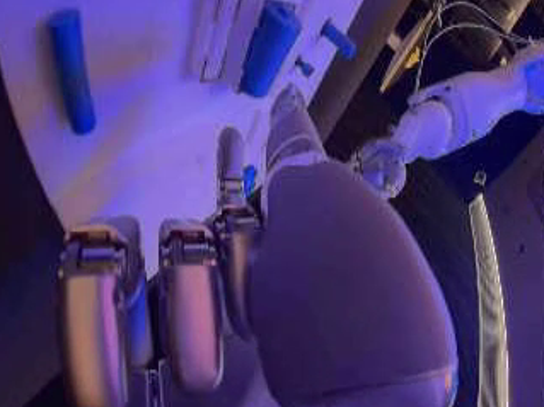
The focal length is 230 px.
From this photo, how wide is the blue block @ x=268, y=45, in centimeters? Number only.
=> 2.8
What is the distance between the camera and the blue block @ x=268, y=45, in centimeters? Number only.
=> 14.8
